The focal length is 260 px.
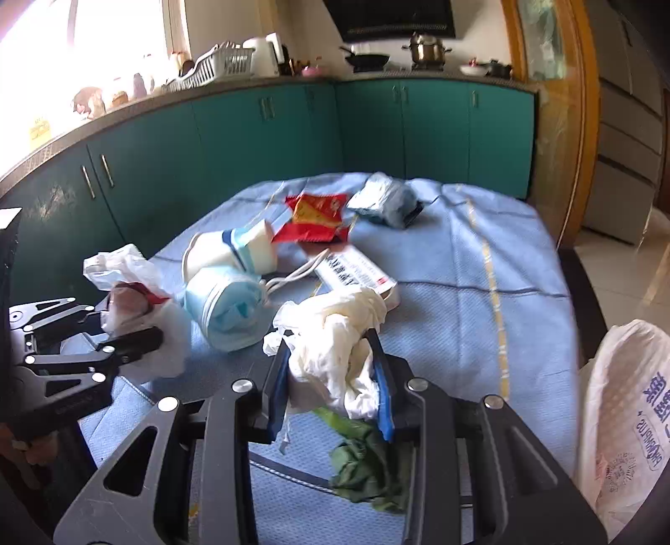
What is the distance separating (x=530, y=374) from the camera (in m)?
0.13

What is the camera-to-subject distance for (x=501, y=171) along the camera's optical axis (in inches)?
50.60

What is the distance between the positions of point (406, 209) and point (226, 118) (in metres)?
0.83

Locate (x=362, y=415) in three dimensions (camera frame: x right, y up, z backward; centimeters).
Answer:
(1.1, -5.2, -8.3)

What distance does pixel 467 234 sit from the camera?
26.2 centimetres

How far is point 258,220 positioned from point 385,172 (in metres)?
1.50

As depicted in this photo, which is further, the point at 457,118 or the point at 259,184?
the point at 457,118

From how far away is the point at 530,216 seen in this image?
11.23 inches

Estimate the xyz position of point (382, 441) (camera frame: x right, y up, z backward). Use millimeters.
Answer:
(25, -83, -106)

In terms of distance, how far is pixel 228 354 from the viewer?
181 mm

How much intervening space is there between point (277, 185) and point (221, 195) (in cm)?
51.9

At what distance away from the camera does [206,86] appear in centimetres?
62.4

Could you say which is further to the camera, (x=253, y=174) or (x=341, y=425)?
(x=253, y=174)

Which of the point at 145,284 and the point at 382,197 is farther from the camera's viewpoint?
the point at 382,197

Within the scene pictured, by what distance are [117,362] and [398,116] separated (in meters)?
1.72

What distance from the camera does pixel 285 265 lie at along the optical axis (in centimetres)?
25.6

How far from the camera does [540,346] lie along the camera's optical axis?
0.14 metres
